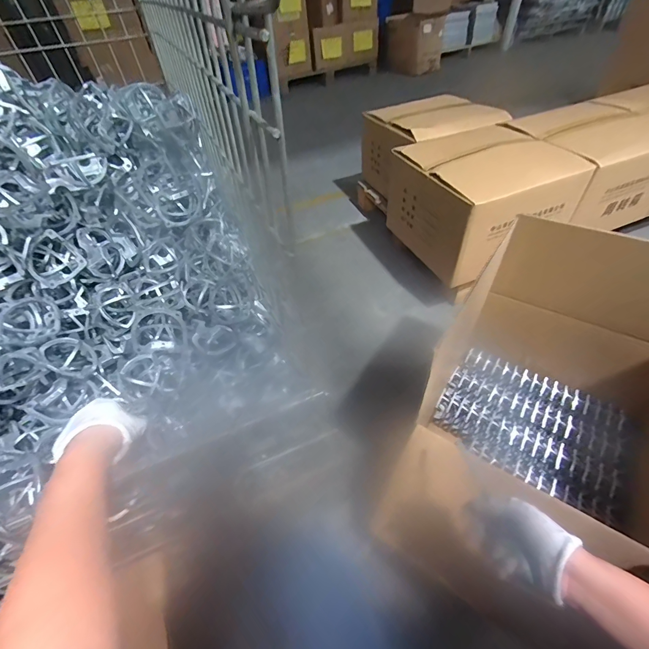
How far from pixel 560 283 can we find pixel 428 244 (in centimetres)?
44.4

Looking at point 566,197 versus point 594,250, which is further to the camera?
point 566,197

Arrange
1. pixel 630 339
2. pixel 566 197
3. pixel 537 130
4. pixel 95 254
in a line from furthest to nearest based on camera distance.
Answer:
pixel 537 130
pixel 566 197
pixel 630 339
pixel 95 254

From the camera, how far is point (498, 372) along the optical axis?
0.903 m

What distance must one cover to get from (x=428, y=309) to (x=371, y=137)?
0.756m

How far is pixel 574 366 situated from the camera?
0.797 meters

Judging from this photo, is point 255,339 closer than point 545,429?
Yes

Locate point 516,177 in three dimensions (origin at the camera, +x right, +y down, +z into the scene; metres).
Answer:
(0.607, -0.465, 1.039)

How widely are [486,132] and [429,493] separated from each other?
44.20 inches

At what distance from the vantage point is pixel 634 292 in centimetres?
62.1

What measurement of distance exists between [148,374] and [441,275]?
909 mm

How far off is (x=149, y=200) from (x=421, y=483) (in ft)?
2.258

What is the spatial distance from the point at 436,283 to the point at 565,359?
52.1cm

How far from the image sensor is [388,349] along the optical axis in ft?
3.843

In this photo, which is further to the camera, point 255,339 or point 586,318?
point 586,318

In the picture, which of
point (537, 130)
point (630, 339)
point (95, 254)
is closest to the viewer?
point (95, 254)

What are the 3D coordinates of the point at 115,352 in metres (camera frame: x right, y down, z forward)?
(-0.385, 0.052, 0.607)

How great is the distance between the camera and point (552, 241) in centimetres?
66.2

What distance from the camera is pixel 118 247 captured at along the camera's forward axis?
619mm

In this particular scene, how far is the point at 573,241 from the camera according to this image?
0.637 metres

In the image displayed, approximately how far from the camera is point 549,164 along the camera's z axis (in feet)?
3.263

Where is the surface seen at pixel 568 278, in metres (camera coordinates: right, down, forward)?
(0.509, -0.096, 0.686)

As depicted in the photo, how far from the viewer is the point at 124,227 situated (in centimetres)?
63.2
